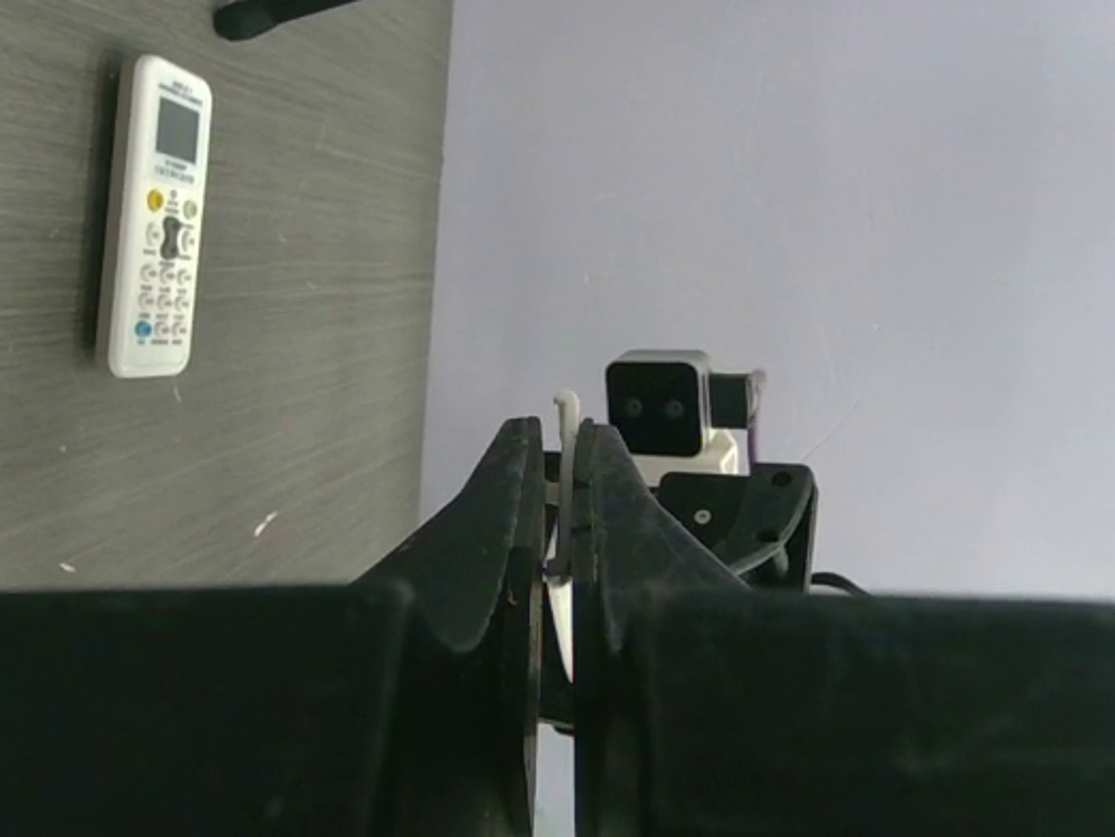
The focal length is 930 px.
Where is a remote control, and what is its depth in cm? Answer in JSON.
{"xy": [150, 248], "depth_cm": 37.7}
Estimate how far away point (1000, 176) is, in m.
0.765
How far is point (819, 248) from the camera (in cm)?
78.9
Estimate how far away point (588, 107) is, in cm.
80.7
